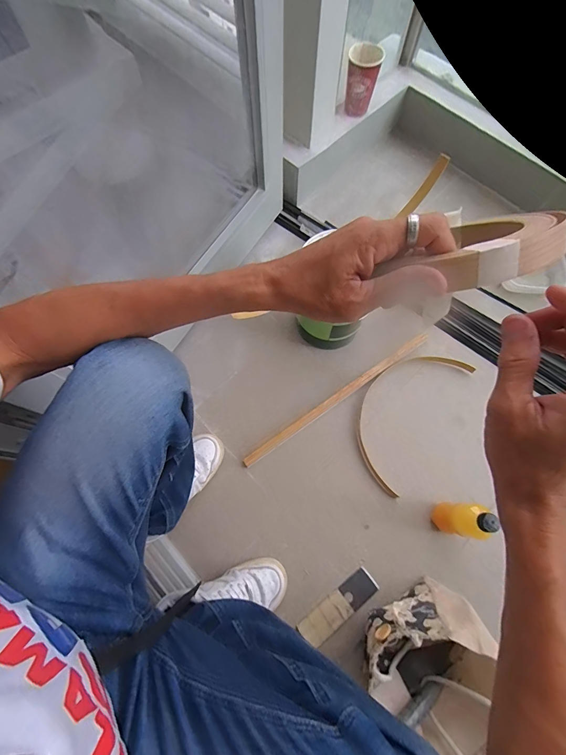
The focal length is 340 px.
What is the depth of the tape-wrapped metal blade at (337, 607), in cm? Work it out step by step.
Opposite edges: (305, 639), (371, 576)
True size ≈ 17.5 cm
Size in pixels = sqrt((371 - 305)^2 + (639 - 576)^2) = 91 px
Depth = focal length * true size / size in pixels = 340 * 17.5 / 91 = 65.4 cm
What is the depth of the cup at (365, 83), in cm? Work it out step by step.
Opposite edges: (370, 42), (347, 116)
True size ≈ 20.6 cm
Size in pixels = sqrt((370 - 347)^2 + (116 - 42)^2) = 77 px
Depth = focal length * true size / size in pixels = 340 * 20.6 / 77 = 91.0 cm
